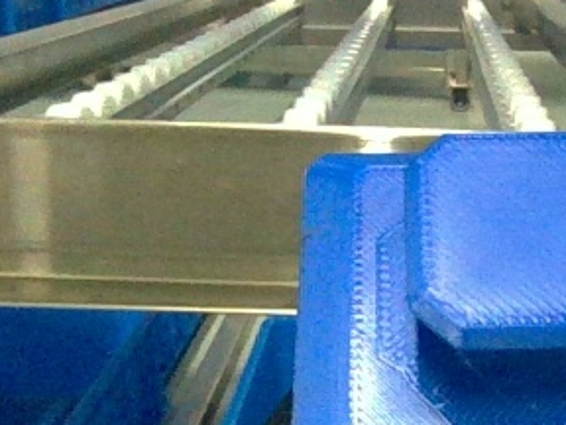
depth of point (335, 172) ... 7.8 cm.
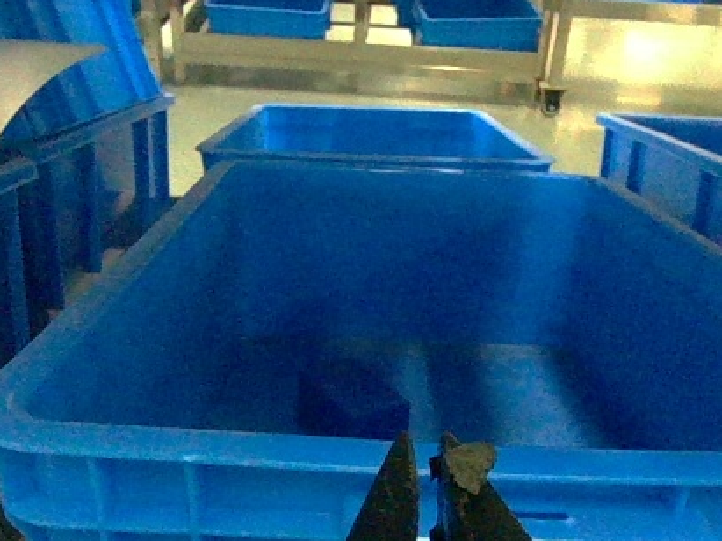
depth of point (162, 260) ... 36.3 cm.
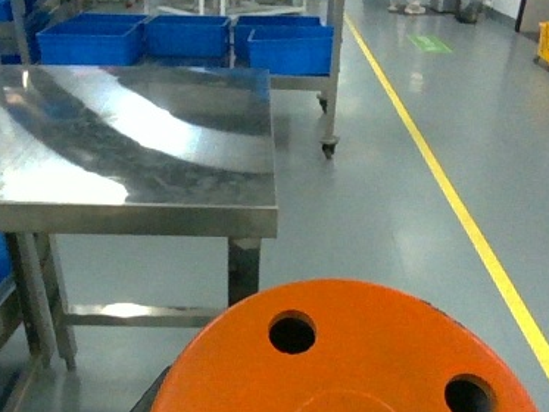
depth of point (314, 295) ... 7.1 cm.
